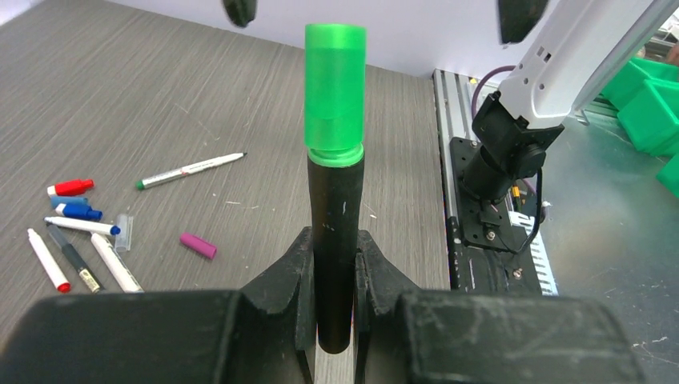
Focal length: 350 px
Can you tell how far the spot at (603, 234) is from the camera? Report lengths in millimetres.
492
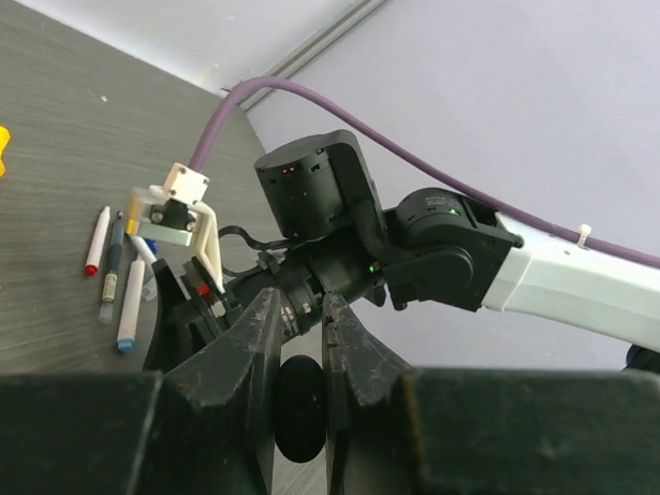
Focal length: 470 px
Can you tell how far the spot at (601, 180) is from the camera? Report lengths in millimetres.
726
